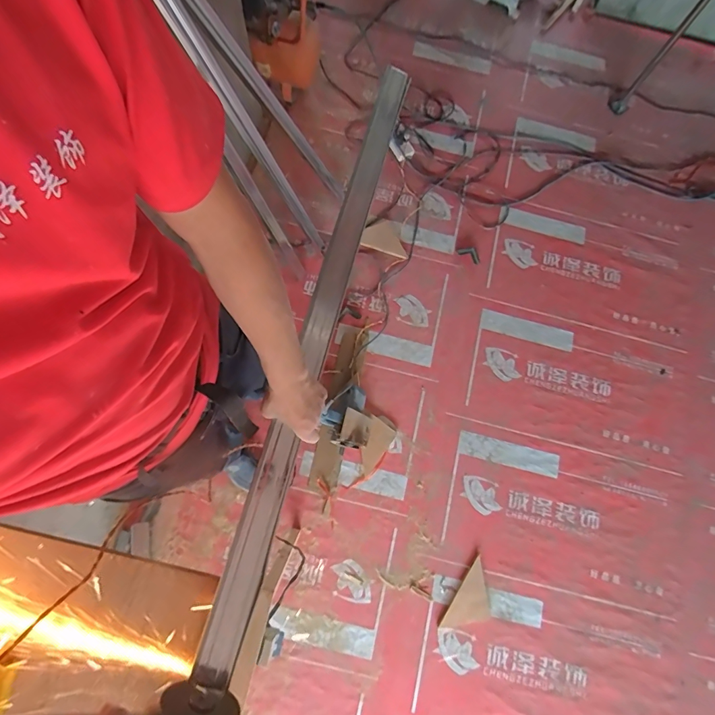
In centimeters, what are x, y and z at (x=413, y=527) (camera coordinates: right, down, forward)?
(20.6, 62.4, 143.3)

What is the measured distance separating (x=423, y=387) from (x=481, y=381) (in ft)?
0.794

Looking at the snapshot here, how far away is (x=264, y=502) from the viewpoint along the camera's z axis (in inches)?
23.88

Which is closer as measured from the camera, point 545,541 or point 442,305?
point 545,541

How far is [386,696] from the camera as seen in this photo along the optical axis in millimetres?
1317

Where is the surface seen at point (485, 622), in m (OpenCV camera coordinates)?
(0.448, 0.931, 1.371)

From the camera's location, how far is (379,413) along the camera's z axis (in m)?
1.534

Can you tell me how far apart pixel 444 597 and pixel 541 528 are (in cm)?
44.0

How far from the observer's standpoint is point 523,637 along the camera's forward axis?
1373 mm

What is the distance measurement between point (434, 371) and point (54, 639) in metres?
1.332

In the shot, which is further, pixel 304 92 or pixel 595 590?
pixel 304 92

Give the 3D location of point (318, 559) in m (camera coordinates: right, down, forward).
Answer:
(-0.138, 0.718, 1.389)

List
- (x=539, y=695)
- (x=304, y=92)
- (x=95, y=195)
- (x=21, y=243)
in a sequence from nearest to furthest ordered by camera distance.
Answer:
(x=21, y=243) → (x=95, y=195) → (x=539, y=695) → (x=304, y=92)

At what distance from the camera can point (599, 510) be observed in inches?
58.22

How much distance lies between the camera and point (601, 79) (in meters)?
2.003

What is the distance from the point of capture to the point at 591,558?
4.708 ft

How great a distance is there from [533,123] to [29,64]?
7.203 ft

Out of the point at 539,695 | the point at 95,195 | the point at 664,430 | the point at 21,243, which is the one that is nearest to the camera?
the point at 21,243

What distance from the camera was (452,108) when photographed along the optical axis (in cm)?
201.9

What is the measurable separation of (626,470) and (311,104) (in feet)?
7.005

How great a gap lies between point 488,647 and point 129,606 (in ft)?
4.240

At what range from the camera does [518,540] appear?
143.5cm
